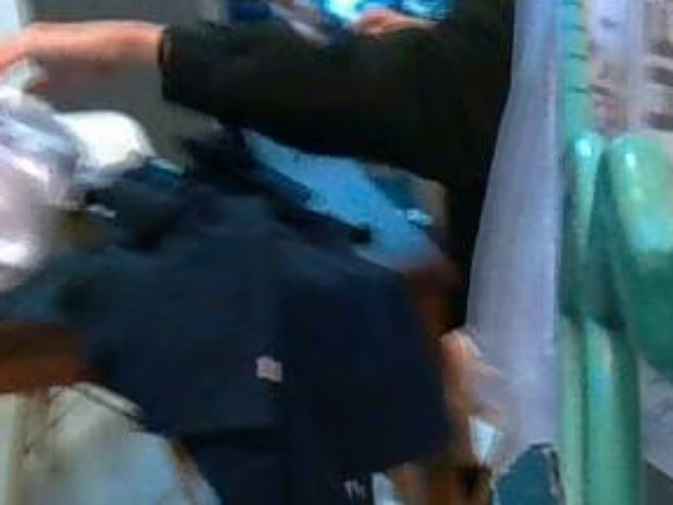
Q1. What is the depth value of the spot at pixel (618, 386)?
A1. Its depth is about 70 millimeters.

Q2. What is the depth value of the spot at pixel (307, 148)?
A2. Its depth is about 942 millimeters.

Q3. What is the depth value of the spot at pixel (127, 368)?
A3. Its depth is about 902 millimeters.

